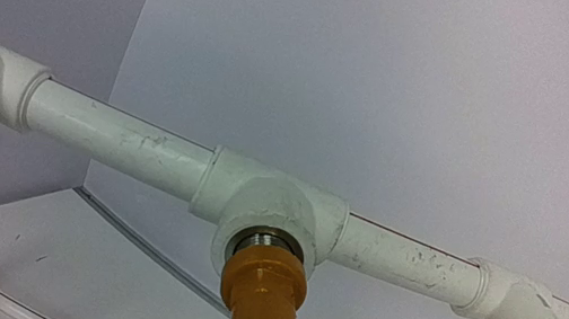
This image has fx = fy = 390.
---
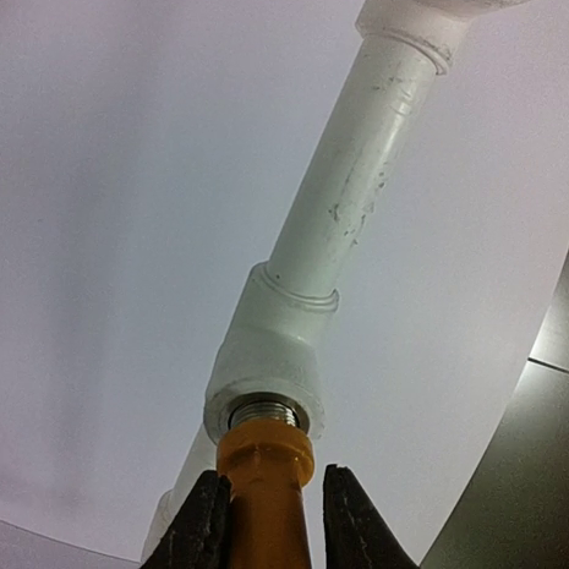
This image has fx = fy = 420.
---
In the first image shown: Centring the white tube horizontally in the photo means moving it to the right.
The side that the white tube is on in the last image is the right.
